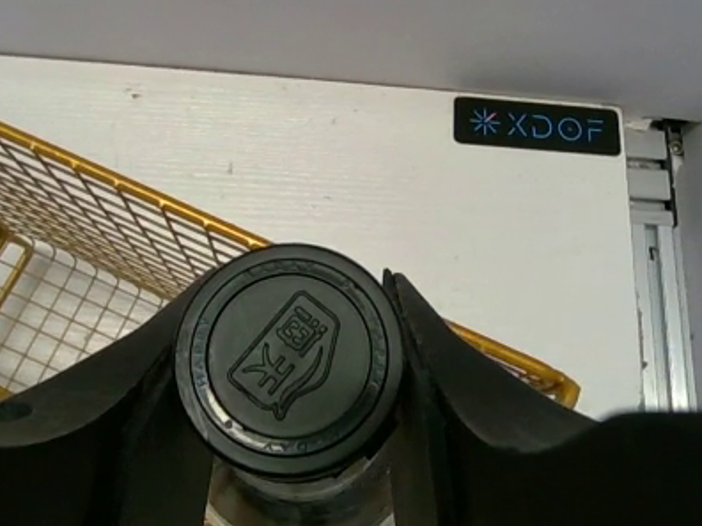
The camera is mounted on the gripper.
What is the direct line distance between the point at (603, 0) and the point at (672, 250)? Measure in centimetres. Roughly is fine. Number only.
19
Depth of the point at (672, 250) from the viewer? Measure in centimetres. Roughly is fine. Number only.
47
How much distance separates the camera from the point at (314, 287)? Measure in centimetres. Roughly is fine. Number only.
11
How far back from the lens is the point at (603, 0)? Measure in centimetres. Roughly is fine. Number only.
36
